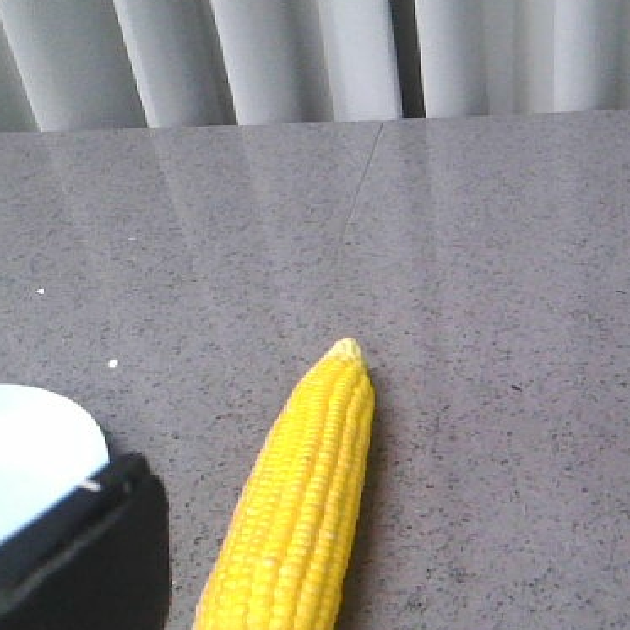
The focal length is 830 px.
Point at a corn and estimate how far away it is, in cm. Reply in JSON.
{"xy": [269, 602], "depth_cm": 28.7}
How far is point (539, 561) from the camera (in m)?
0.345
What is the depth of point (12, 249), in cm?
60.5
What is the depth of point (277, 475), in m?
0.333
